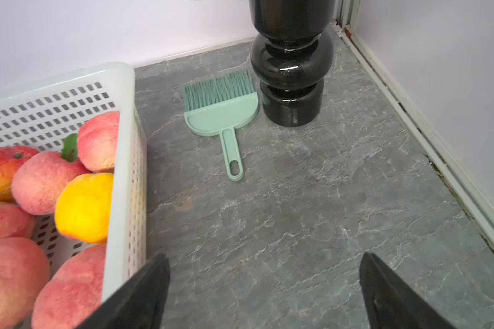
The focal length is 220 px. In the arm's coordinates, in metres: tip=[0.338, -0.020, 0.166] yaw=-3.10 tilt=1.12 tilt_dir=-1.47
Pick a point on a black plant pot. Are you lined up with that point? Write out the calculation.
Black plant pot: pixel (291, 51)
Spot straight below the gripper: (283, 299)
Error right in the picture ≈ 0.026 m
Error up in the picture ≈ 0.205 m
Picture right, in the arm's axes = (cos(yaw), sin(yaw)) = (cos(-3.10), sin(-3.10)) = (-0.999, -0.042)
Picture up, in the arm's axes = (-sin(yaw), cos(yaw)) = (0.042, -0.999)
Move = error right * picture right + error up * picture up = 0.026 * (-0.999, -0.042) + 0.205 * (0.042, -0.999) = (-0.017, -0.206) m
Goal = tip + move = (0.338, -0.020) + (-0.017, -0.206) = (0.321, -0.226) m
Distance to move = sqrt((-0.017)^2 + (-0.206)^2) = 0.207 m
Lined up (within 0.02 m)? 0.207 >= 0.02, so no
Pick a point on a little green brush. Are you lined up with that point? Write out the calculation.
Little green brush: pixel (222, 114)
Spot straight below the gripper: (283, 299)
Error right in the picture ≈ -0.083 m
Error up in the picture ≈ 0.227 m
Picture right, in the arm's axes = (cos(yaw), sin(yaw)) = (cos(-3.10), sin(-3.10)) = (-0.999, -0.042)
Picture up, in the arm's axes = (-sin(yaw), cos(yaw)) = (0.042, -0.999)
Move = error right * picture right + error up * picture up = -0.083 * (-0.999, -0.042) + 0.227 * (0.042, -0.999) = (0.092, -0.223) m
Goal = tip + move = (0.338, -0.020) + (0.092, -0.223) = (0.430, -0.243) m
Distance to move = sqrt(0.092^2 + (-0.223)^2) = 0.241 m
Lined up (within 0.02 m)? 0.241 >= 0.02, so no
